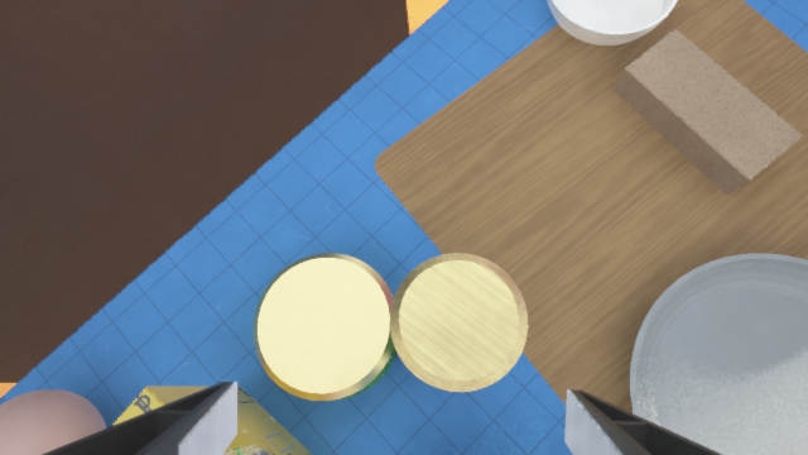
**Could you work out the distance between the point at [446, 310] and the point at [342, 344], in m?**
approximately 0.115 m

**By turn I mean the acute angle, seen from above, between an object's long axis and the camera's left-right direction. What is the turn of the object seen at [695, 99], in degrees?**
approximately 52°

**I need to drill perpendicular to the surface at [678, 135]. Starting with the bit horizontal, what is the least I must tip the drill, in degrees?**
approximately 0°

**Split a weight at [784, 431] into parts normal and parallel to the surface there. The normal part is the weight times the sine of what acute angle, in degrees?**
approximately 90°

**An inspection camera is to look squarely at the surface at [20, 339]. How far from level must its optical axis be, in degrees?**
approximately 0°

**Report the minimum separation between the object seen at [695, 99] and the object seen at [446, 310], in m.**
approximately 0.170 m

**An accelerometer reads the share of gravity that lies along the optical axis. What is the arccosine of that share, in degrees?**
approximately 17°

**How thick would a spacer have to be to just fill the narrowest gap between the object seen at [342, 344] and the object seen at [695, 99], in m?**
approximately 0.207 m

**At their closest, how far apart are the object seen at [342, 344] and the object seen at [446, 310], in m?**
approximately 0.006 m

